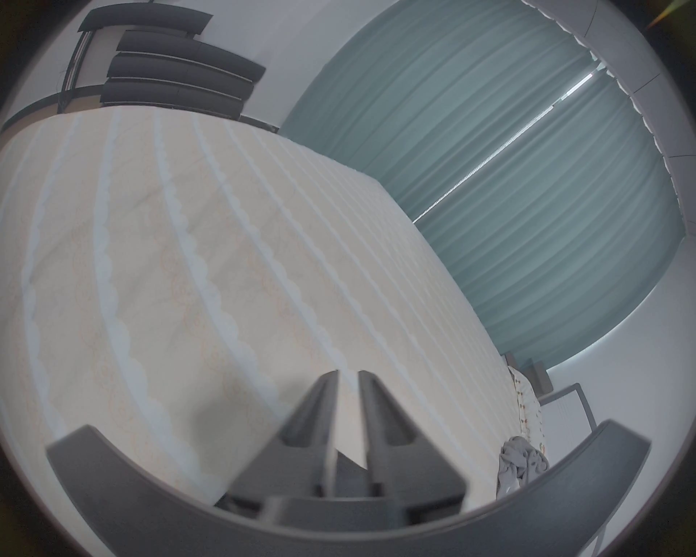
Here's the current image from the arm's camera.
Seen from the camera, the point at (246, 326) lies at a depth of 14.1 cm.
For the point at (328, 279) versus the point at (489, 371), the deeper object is the point at (489, 371).
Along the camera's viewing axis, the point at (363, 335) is 22.9 cm out.
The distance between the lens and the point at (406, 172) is 118.3 cm.
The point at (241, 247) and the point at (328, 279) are 11.4 cm apart.
